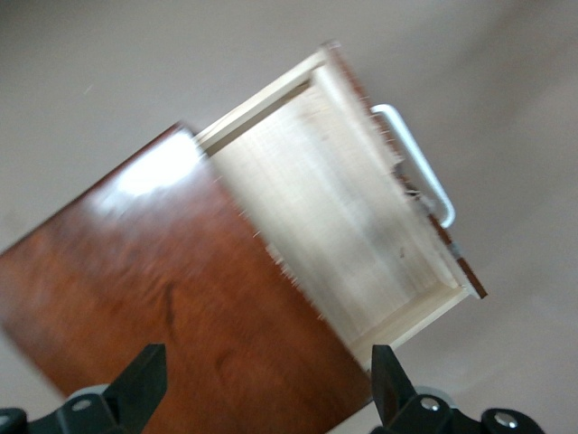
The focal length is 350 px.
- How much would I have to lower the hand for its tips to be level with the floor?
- The tips are 386 millimetres up.
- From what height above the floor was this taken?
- It's 540 millimetres up.
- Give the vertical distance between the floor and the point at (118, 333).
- Its height is 210 millimetres.
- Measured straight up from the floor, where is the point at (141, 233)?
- It's 210 millimetres up.
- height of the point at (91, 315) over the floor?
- Its height is 210 millimetres.
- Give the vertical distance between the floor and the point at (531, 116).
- Its height is 0 millimetres.
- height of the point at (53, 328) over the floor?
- It's 210 millimetres up.
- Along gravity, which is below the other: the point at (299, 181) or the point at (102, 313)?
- It's the point at (299, 181).
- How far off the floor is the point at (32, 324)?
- It's 210 millimetres up.
